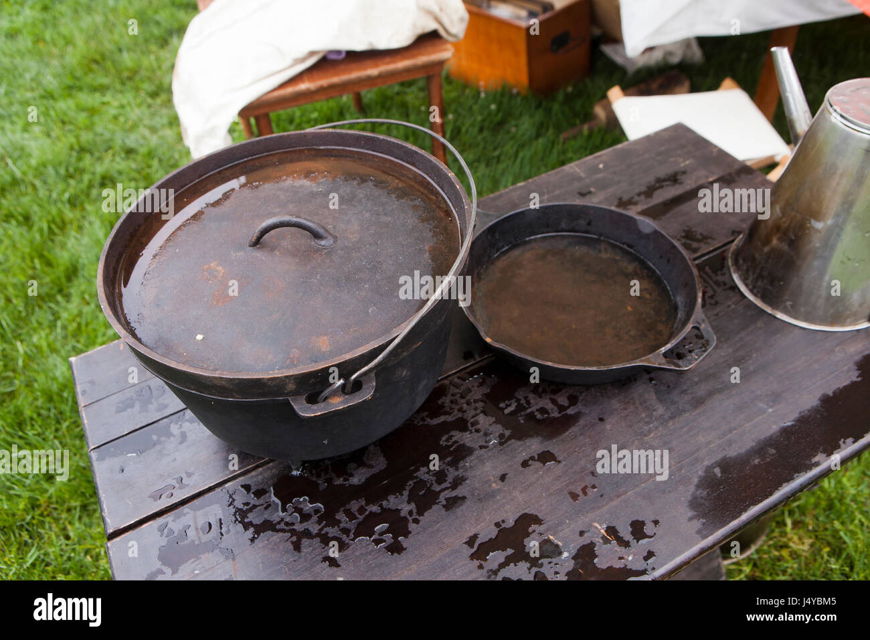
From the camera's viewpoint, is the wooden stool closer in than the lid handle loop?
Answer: no
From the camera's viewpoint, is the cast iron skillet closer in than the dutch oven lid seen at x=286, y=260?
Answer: no
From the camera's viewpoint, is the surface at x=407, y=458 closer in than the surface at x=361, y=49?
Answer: yes
